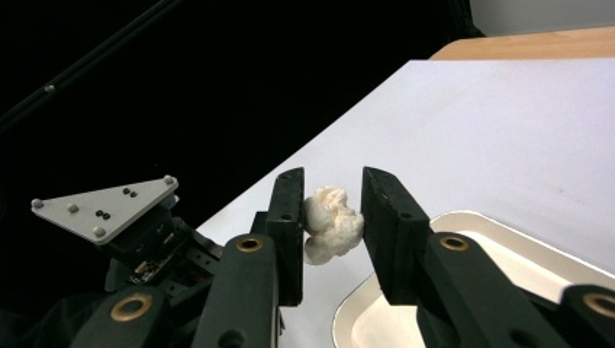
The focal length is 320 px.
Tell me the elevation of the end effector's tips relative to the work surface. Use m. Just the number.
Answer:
0.161
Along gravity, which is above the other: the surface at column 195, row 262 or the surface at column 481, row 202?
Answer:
surface at column 195, row 262
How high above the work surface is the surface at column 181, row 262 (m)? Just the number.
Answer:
0.116
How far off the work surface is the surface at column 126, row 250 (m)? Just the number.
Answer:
0.155
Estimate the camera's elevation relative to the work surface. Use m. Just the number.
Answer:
0.220
